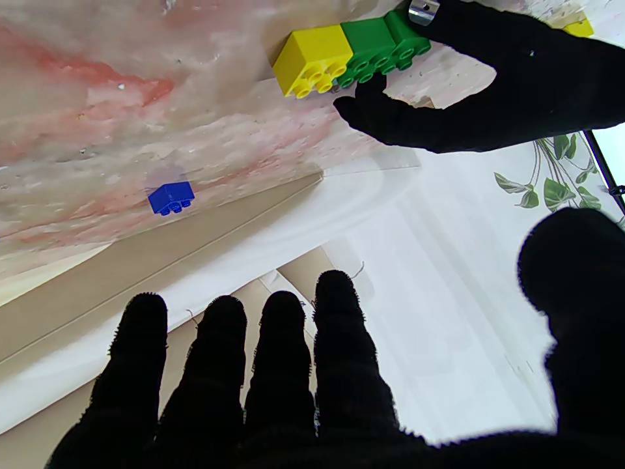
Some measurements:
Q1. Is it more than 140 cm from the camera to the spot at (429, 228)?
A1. No.

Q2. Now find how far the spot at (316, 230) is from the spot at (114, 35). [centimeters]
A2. 49.7 cm.

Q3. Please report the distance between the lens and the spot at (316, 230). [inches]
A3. 24.2 in.

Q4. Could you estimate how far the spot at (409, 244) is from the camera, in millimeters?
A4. 708 mm.

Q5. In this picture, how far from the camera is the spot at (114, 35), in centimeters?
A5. 12.8 cm.

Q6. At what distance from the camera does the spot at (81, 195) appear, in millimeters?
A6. 260 mm.

